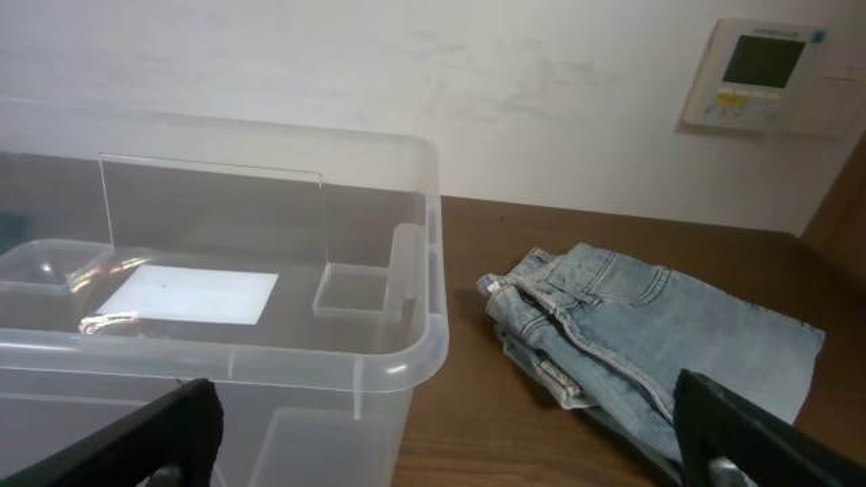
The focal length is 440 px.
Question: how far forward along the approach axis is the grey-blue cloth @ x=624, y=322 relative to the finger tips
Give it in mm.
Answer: Approx. 226 mm.

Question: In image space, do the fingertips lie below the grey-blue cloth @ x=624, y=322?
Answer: Yes.

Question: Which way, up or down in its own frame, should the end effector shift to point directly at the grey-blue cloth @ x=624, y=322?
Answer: Shift down.

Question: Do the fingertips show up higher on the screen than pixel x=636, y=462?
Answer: Yes.

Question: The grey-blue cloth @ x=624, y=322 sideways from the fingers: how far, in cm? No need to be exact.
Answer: I'd say 16 cm to the right.

